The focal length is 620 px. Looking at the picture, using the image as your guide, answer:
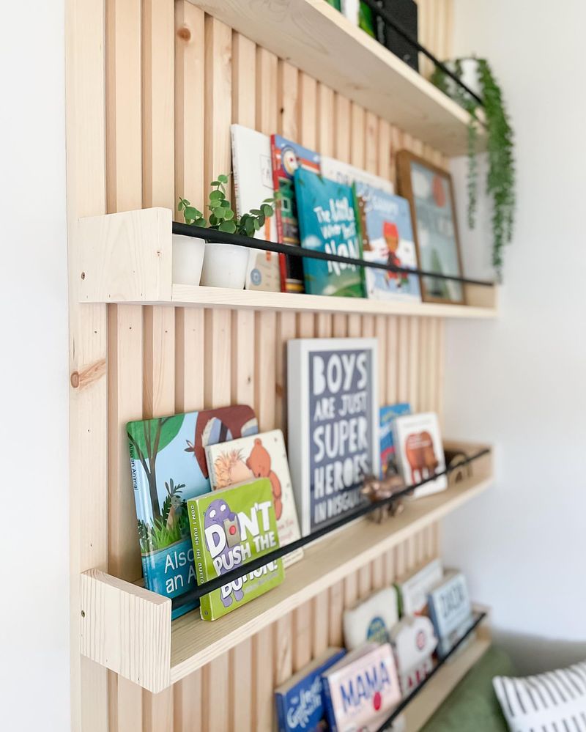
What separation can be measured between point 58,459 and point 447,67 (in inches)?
53.0

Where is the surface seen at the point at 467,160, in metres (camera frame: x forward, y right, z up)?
(1.70, 0.48, 0.56)

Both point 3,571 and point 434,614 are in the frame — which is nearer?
point 3,571

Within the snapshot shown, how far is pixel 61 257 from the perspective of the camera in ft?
2.53

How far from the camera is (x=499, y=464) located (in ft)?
5.42

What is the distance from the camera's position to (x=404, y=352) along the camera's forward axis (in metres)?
1.56

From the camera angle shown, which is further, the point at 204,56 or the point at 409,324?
the point at 409,324

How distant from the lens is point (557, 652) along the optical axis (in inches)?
61.6

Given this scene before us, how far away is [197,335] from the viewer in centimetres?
95

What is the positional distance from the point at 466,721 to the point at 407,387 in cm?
75

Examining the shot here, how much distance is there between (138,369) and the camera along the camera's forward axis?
85 cm

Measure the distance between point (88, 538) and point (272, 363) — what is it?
0.45 meters

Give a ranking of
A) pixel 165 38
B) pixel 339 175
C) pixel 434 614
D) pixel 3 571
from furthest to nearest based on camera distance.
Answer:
pixel 434 614
pixel 339 175
pixel 165 38
pixel 3 571

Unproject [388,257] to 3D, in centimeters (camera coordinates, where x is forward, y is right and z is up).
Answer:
(134, 21, 24)

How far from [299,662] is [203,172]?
3.06 feet

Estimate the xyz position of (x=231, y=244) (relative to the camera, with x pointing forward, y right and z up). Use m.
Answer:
(0.81, -0.08, 0.16)

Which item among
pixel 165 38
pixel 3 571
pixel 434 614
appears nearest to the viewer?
pixel 3 571

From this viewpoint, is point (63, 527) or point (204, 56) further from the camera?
point (204, 56)

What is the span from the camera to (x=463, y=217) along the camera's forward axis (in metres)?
1.70

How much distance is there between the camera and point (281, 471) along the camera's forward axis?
1.07m

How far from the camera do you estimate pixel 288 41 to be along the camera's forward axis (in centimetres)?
102

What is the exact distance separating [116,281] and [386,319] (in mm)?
875

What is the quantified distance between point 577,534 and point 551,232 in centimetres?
76
